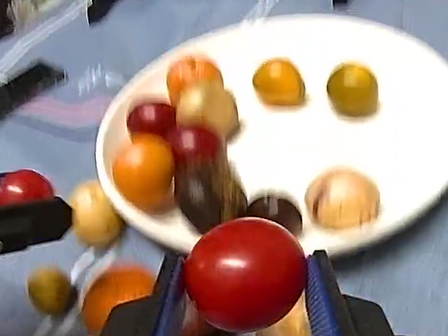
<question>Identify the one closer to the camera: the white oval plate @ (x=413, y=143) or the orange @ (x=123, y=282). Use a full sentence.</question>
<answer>When the white oval plate @ (x=413, y=143) and the orange @ (x=123, y=282) are compared by distance to the camera, the closer is the orange.</answer>
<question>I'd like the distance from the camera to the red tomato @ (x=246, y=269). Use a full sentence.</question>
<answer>The camera depth at the red tomato @ (x=246, y=269) is 103 mm.</answer>
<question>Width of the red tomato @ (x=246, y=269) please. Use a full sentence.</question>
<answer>The red tomato @ (x=246, y=269) has a width of 30 mm.</answer>
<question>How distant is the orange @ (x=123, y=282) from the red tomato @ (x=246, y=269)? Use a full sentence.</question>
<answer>The real-world distance between the red tomato @ (x=246, y=269) and the orange @ (x=123, y=282) is approximately 126 mm.</answer>
